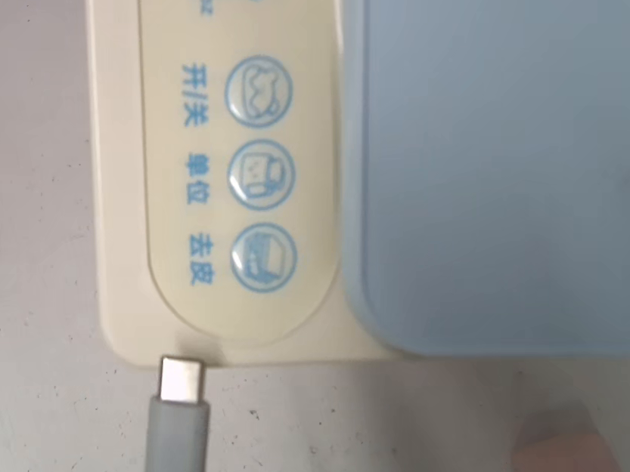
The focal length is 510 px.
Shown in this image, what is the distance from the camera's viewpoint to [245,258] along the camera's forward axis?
9.6cm

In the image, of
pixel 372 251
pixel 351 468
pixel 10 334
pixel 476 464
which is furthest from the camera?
pixel 476 464

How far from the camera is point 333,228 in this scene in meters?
0.10

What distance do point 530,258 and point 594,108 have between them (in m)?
0.03

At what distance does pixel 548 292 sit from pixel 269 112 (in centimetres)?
5.4

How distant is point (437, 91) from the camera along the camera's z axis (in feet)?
0.31

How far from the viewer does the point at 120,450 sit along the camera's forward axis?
0.27 metres

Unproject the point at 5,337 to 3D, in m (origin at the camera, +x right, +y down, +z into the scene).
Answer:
(-0.182, 0.057, 0.265)

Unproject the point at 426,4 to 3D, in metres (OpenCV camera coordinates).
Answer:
(0.017, -0.035, 0.094)

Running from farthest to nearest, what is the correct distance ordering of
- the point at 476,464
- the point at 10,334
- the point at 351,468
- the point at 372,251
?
the point at 476,464 → the point at 351,468 → the point at 10,334 → the point at 372,251

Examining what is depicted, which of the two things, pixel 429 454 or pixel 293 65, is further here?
pixel 429 454

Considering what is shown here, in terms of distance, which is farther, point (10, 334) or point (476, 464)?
point (476, 464)

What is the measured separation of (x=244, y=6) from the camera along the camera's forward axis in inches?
3.90

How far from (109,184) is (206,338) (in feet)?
0.11

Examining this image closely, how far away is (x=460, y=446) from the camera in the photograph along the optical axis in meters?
0.34

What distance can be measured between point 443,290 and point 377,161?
0.89 inches

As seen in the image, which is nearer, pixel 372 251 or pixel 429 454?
pixel 372 251

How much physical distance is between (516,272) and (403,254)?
18mm

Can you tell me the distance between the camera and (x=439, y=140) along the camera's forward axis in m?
0.10

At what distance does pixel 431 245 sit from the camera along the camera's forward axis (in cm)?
9.3

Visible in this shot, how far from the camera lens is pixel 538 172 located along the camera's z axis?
98mm

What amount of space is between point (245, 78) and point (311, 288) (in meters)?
0.04

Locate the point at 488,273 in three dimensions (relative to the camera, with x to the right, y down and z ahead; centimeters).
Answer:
(2.6, 0.6, 9.4)
